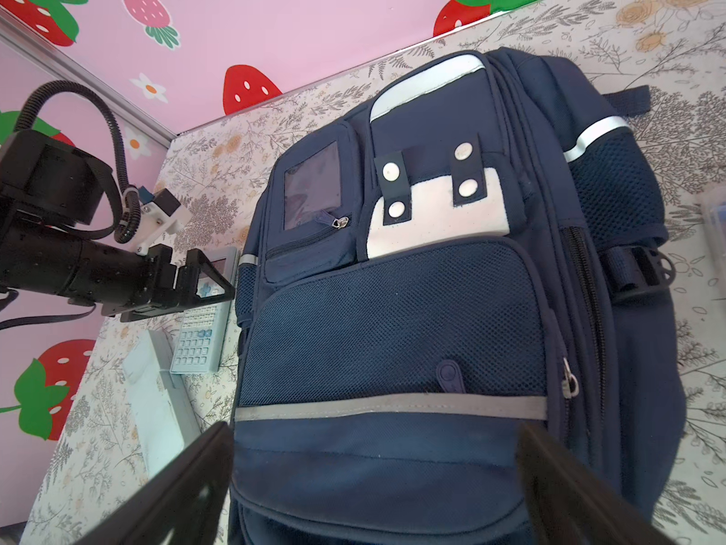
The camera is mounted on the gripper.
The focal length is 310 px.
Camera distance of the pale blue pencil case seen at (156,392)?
around 40.8cm
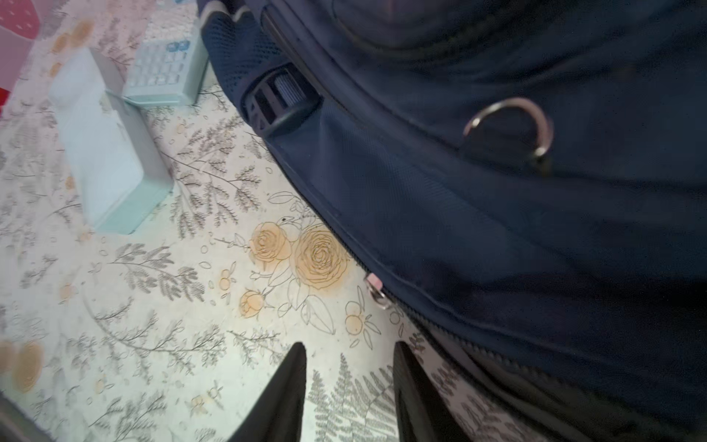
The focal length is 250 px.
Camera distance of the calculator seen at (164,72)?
around 21.8cm
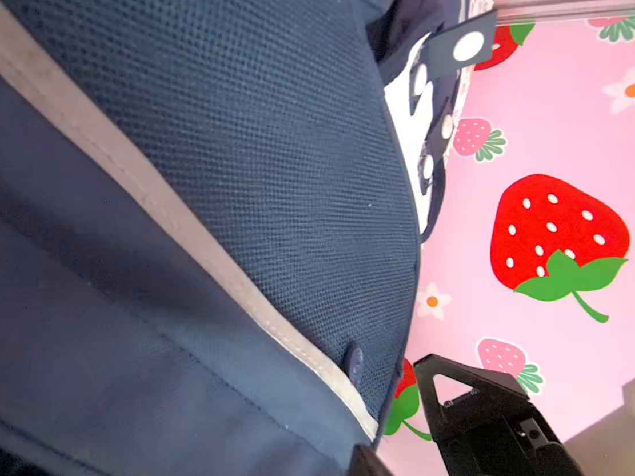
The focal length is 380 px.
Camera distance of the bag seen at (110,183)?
around 6.8cm
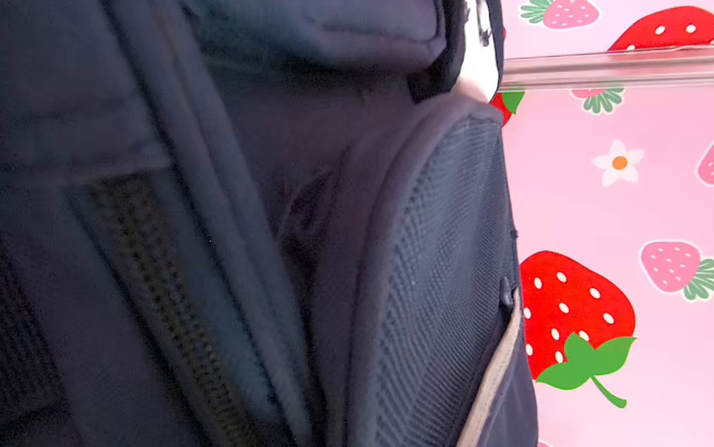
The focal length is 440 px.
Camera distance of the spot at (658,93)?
around 65.4cm
